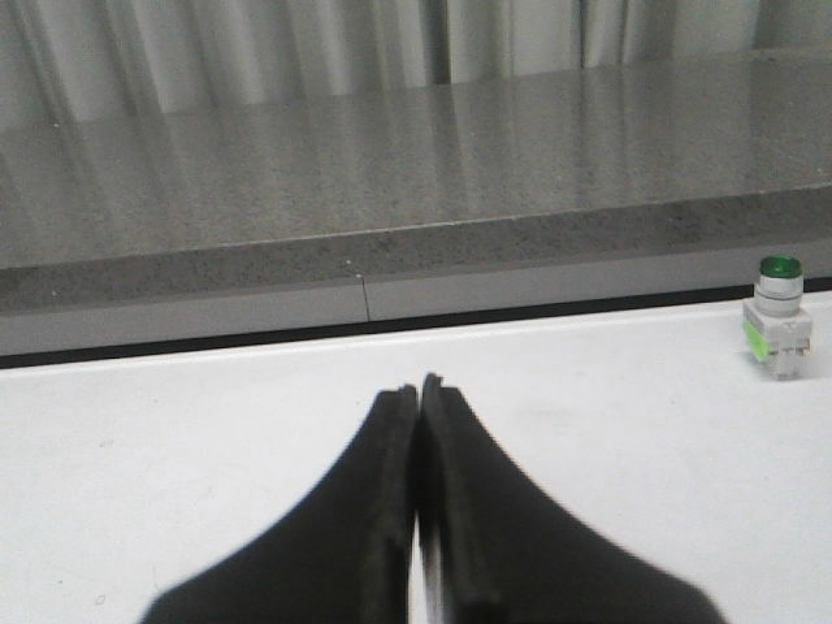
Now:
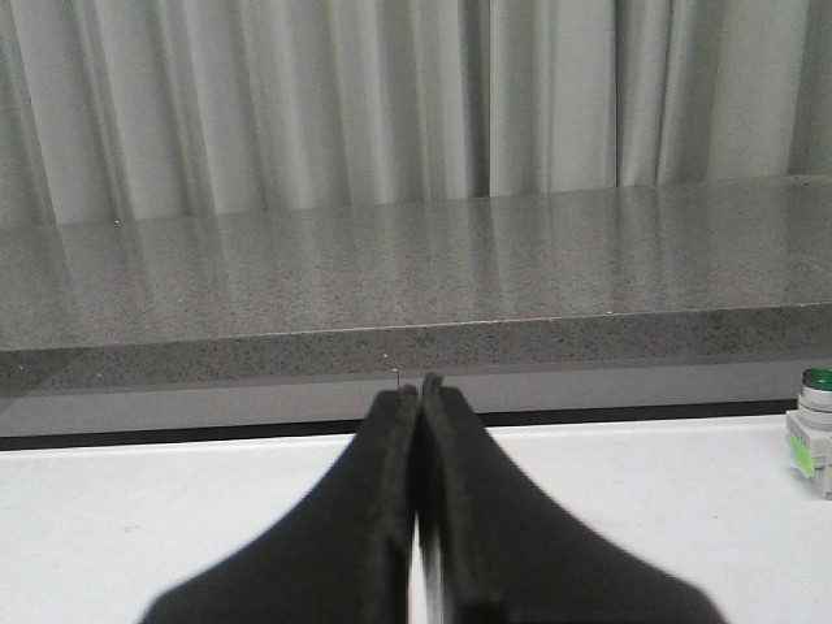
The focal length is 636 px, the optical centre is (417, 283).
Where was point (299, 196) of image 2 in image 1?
[249, 90]
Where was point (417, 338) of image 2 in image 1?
[380, 243]
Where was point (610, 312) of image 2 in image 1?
[573, 208]
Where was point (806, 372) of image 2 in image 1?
[763, 261]
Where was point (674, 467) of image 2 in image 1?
[633, 356]
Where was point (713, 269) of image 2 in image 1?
[676, 157]
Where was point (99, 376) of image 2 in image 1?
[53, 295]
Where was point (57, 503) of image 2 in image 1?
[27, 424]
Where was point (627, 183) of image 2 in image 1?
[591, 64]
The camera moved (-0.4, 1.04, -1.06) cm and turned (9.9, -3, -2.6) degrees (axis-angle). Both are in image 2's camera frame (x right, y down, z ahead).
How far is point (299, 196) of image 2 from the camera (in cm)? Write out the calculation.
In image 1: (249, 90)
Lens distortion: small
Without the rotation = (249, 90) rotated by (-9.9, 3, 2.6) degrees = (296, 200)
Disparity in y = 200 - 196 = 4 px, too small to triangulate
Depth ≈ 118.4 cm
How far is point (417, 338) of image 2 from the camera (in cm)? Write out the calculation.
In image 1: (380, 243)
Lens distortion: small
Without the rotation = (380, 243) rotated by (-9.9, 3, 2.6) degrees = (413, 352)
Disparity in y = 352 - 338 = 14 px
Pixels from centre = 352 - 283 = 69 px
Depth = (focal length × move down - pixels from centre × move ahead) / disparity = (636 × 1.04 - 69 × (-1.06)) / 14 = (661.44 - (-73.14)) / 14 = 734.58 / 14 = 52.5 cm
